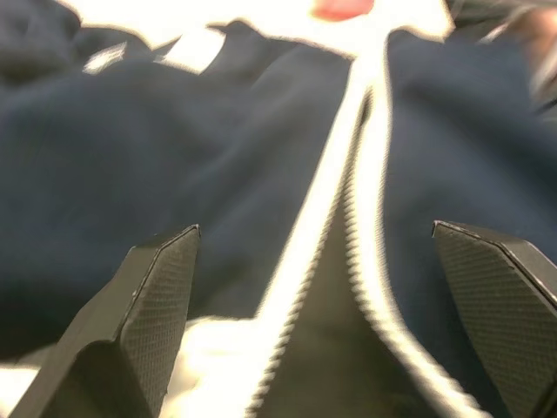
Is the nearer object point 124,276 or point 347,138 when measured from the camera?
point 124,276

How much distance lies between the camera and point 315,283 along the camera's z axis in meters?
0.10

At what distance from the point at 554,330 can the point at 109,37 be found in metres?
0.25

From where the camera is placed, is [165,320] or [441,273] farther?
[441,273]

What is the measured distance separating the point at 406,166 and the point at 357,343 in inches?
2.52

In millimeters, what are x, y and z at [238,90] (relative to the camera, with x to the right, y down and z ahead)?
(-19, -56, 161)

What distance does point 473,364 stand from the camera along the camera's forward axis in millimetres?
88

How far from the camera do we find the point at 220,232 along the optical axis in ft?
0.36

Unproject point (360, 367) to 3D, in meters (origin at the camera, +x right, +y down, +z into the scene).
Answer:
(0.023, 0.044, 0.095)

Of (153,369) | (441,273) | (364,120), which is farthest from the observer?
(364,120)

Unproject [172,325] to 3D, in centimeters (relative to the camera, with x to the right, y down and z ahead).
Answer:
(-2.4, 2.6, 7.8)

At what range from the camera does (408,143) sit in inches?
5.09

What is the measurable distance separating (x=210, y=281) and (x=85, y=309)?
4.4 cm

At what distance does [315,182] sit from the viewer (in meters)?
0.12

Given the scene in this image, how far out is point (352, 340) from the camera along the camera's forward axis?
9.6 cm

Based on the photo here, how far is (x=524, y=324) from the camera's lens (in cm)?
6.7

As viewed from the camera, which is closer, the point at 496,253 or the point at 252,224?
the point at 496,253

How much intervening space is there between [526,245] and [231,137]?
0.10 metres

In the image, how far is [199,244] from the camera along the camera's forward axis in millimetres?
105

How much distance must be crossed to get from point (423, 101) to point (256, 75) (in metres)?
0.09

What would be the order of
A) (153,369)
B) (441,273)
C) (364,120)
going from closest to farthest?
(153,369) < (441,273) < (364,120)

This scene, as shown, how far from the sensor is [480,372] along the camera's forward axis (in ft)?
0.29

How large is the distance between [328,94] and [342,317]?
0.10m
